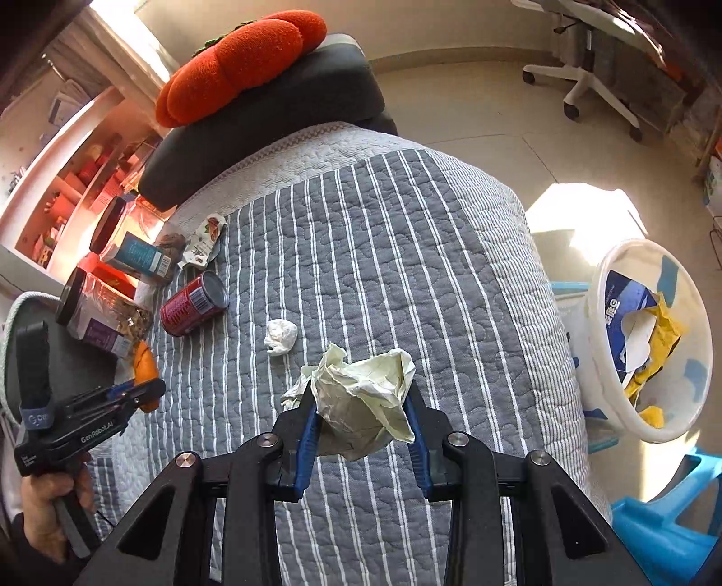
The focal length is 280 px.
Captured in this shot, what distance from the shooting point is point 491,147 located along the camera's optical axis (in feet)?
2.211

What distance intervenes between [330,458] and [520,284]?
0.234 metres

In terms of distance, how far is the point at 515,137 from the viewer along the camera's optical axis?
67.2cm

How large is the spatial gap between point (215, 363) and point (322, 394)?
26.9 cm

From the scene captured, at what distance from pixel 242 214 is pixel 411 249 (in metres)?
0.260

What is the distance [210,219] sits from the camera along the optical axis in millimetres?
369

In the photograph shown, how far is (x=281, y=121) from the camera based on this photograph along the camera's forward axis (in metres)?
0.392

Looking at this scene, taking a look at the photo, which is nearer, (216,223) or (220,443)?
(220,443)

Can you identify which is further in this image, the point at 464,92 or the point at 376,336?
the point at 464,92

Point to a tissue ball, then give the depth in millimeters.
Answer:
(281, 336), 263 millimeters

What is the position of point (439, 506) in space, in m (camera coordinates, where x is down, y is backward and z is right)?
(0.160, -0.186, 0.064)

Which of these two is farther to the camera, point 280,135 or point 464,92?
point 464,92

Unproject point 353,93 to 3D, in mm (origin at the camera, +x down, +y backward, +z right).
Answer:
(-379, -366, -16)

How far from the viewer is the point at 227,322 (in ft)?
1.049

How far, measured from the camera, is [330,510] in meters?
0.207

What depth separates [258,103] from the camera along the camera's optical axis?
0.353 meters

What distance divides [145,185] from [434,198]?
0.633 m

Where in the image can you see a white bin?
[650,338]

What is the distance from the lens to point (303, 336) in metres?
0.279
